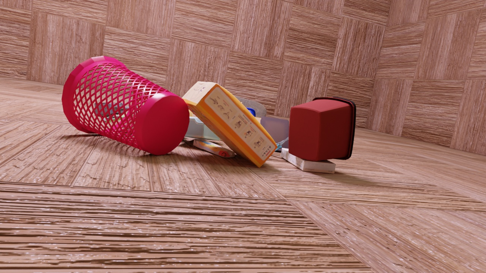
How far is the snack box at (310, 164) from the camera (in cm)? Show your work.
Edges: (280, 155), (334, 171)
True size ~ 13.8 cm
Size in the image = sqrt((334 - 280)**2 + (171 - 155)**2) = 56 px
Focal length ~ 350 px
Distance = focal length * true size / size in the image = 350 * 13.8 / 56 = 86.2 cm
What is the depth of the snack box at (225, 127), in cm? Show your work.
Edges: (193, 85), (269, 157)
True size ~ 23.0 cm
Size in the image = sqrt((269 - 193)**2 + (157 - 85)**2) = 105 px
Distance = focal length * true size / size in the image = 350 * 23.0 / 105 = 76.7 cm
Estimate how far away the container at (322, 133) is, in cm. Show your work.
Edges: (288, 129), (354, 129)
True size ~ 15.7 cm
Size in the image = 354 - 288 = 66 px
Distance = focal length * true size / size in the image = 350 * 15.7 / 66 = 83.3 cm
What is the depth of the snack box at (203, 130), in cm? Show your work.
Edges: (185, 134), (219, 139)
True size ~ 9.2 cm
Size in the image = sqrt((219 - 185)**2 + (139 - 134)**2) = 34 px
Distance = focal length * true size / size in the image = 350 * 9.2 / 34 = 94.7 cm
